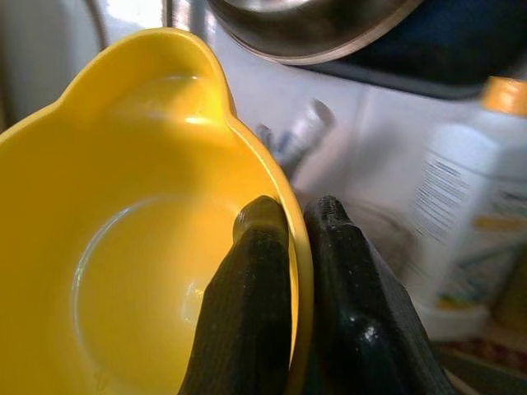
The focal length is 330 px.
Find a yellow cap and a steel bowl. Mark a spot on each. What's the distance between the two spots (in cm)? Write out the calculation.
Yellow cap: at (506, 94), depth ≈ 24.5 cm
Steel bowl: at (291, 32), depth ≈ 28.3 cm
Difference in the image plane ≈ 16.9 cm
Depth difference = 28.3 − 24.5 = 3.8 cm
Distance = √(difference in the image plane² + depth difference²) = √(16.9² + 3.8²) = 17.3 cm
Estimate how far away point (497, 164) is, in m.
0.23
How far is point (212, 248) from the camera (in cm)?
13.6
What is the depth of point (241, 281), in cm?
6.1
